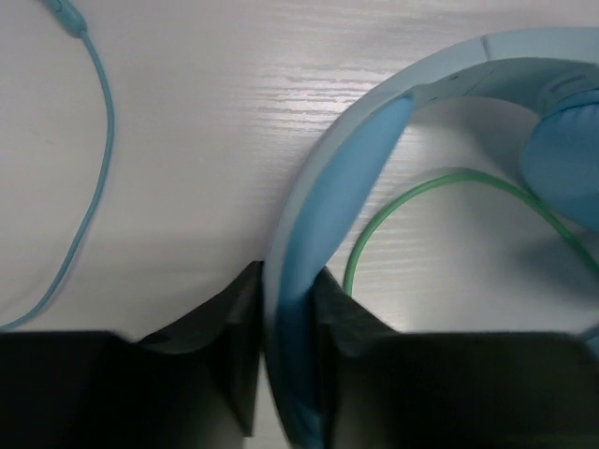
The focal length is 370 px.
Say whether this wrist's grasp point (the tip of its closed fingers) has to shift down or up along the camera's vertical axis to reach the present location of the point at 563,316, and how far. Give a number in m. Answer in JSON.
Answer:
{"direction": "down", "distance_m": 0.025}

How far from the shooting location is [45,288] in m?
0.14

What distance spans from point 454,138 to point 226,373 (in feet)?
0.44

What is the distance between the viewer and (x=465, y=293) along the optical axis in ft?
0.54

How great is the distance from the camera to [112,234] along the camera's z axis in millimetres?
144

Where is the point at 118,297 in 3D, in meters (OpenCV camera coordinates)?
(-0.074, 0.027, 0.146)

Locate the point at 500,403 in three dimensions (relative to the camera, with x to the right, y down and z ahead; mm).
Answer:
(16, 14, 30)

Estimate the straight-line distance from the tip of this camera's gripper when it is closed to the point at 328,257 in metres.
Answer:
0.03

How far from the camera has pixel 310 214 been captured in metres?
0.12

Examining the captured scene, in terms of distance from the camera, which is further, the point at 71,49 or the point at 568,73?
the point at 71,49

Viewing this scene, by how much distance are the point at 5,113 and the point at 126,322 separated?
0.09 meters

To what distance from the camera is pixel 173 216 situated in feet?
0.48

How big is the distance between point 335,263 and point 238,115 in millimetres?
72

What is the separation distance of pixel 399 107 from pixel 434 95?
19 millimetres

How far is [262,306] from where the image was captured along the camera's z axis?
0.404 ft

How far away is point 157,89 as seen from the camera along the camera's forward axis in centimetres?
14.1

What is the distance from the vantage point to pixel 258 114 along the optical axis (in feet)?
0.48

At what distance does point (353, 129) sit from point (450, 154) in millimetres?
65

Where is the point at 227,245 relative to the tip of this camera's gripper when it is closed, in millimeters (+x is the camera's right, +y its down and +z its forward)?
(-25, -10, 0)

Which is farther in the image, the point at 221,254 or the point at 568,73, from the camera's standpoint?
the point at 221,254

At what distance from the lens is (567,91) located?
0.11 metres

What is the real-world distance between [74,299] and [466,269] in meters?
0.17

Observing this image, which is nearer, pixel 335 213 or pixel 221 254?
pixel 335 213

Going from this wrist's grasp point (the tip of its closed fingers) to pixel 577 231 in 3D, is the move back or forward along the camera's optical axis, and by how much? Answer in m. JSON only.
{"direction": "forward", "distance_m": 0.019}

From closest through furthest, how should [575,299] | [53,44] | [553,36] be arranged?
[553,36] → [53,44] → [575,299]

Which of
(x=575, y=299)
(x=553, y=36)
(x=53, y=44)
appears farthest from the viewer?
(x=575, y=299)

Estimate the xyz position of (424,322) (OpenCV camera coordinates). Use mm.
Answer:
(55, 42, 164)
